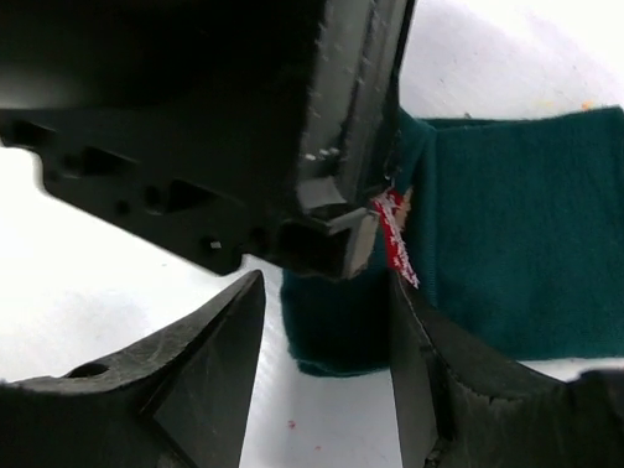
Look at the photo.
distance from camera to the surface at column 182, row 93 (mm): 63
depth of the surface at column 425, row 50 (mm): 178
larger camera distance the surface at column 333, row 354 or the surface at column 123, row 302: surface at column 123, row 302
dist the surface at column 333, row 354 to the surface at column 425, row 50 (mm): 115
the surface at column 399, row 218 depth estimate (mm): 158
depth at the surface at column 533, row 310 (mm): 156
